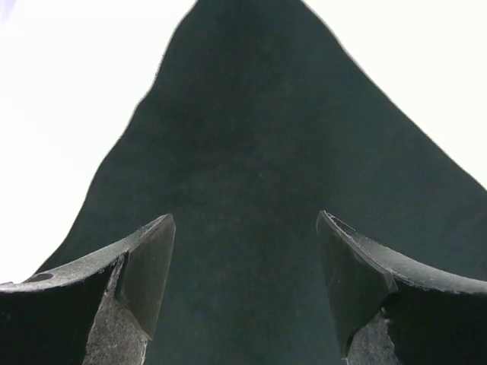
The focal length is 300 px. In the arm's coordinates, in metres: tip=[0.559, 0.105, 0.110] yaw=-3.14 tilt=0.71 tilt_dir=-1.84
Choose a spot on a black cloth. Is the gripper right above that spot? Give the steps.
Black cloth: pixel (259, 129)
Going straight down, the gripper lands at: (220, 185)
Gap right in the image: about 0.032 m
Gap up in the image: about 0.042 m
Image right, in the arm's axes = (cos(yaw), sin(yaw)) = (cos(-3.14), sin(-3.14)) = (-1.000, -0.002)
Image up, in the arm's axes = (-sin(yaw), cos(yaw)) = (0.002, -1.000)
Move = gap right * image right + gap up * image up = 0.032 * (-1.000, -0.002) + 0.042 * (0.002, -1.000) = (-0.032, -0.042) m
Goal = tip + move = (0.559, 0.105) + (-0.032, -0.042) = (0.527, 0.063) m
Distance to move = sqrt((-0.032)^2 + (-0.042)^2) = 0.053 m
Lined up (within 0.02 m)? 0.053 >= 0.02, so no
